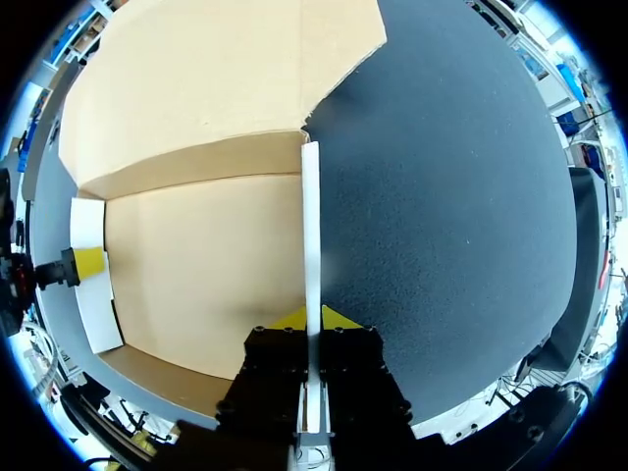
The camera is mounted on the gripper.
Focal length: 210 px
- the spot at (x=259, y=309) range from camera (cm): 11
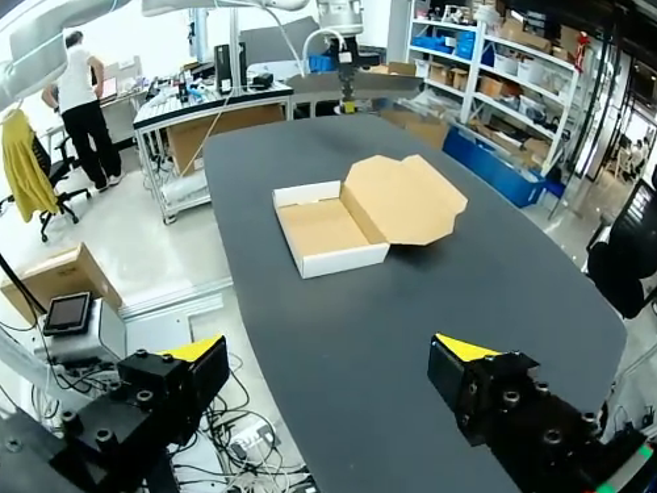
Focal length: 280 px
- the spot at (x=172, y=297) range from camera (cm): 122
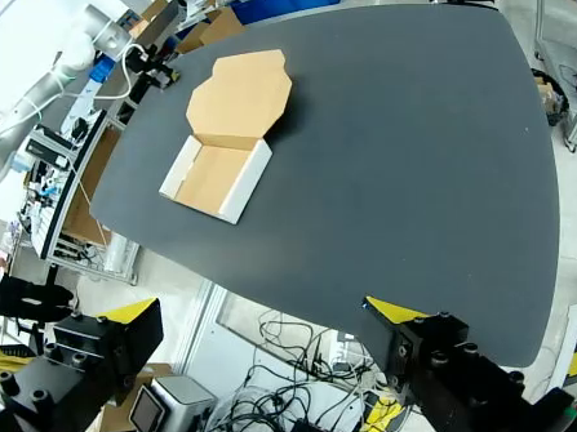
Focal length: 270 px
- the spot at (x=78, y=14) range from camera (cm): 44
